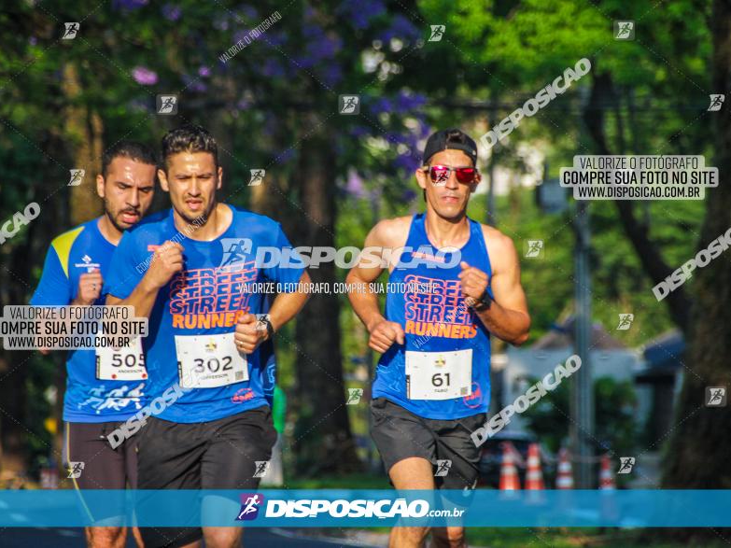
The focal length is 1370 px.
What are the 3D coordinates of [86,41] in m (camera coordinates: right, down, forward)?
(-3.23, -2.69, 15.78)

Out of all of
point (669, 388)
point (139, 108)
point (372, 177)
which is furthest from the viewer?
point (669, 388)

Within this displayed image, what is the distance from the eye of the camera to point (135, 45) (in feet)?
52.6

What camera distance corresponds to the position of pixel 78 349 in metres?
7.93

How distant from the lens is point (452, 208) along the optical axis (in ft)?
24.6

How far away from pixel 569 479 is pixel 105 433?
13.2m

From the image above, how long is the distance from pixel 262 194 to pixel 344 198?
12.6 ft

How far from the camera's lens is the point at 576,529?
14.2m

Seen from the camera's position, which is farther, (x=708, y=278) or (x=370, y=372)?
(x=370, y=372)

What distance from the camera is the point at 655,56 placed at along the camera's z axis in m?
19.7

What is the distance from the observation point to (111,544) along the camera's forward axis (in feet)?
25.5

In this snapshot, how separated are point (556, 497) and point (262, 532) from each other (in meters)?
5.93

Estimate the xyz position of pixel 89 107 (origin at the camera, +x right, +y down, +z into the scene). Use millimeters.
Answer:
(-3371, -2027, 16664)

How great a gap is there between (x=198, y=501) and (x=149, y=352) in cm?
86

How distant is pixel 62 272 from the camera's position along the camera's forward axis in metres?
8.12

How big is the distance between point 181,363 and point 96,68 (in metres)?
10.00

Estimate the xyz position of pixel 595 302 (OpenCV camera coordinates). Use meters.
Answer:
(8.02, 0.98, 47.91)

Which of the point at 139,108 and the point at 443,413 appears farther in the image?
the point at 139,108

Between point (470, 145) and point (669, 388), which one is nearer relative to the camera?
point (470, 145)

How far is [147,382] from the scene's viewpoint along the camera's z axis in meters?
7.73

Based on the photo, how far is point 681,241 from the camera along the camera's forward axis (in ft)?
118

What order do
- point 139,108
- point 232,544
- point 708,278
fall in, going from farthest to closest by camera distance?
1. point 139,108
2. point 708,278
3. point 232,544

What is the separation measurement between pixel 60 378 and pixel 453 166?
1249cm
